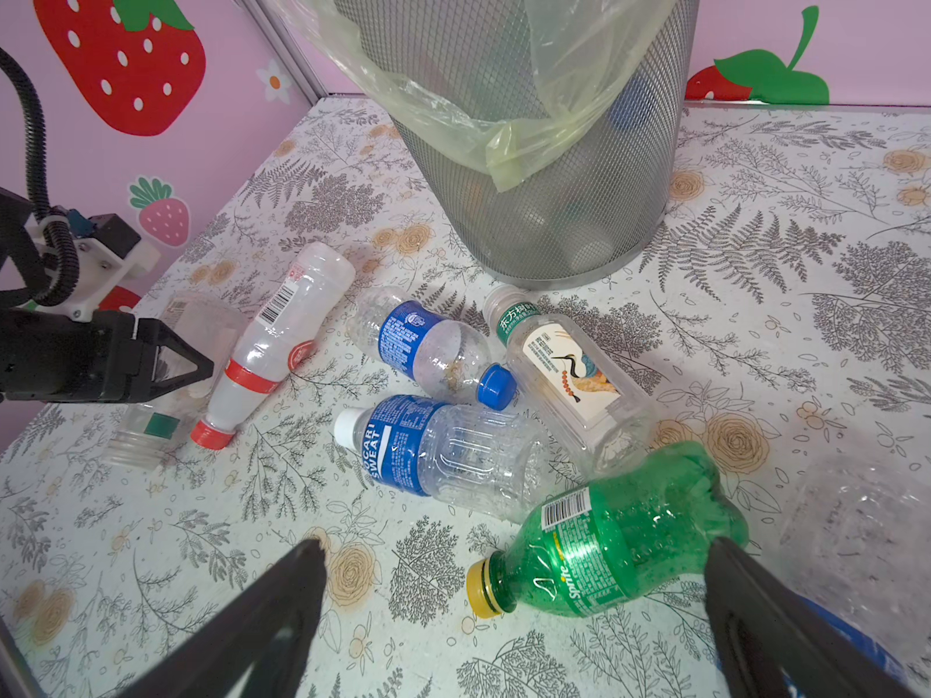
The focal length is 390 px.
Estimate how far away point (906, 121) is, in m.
0.353
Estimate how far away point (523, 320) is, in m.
0.300
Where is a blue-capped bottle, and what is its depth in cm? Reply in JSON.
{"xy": [427, 351], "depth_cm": 30.1}
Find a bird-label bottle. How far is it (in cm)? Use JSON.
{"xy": [568, 375], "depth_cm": 24.9}
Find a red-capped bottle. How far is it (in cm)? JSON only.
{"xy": [277, 338], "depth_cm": 36.3}
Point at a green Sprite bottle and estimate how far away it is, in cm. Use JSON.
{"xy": [616, 537], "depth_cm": 20.1}
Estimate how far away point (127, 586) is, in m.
0.334
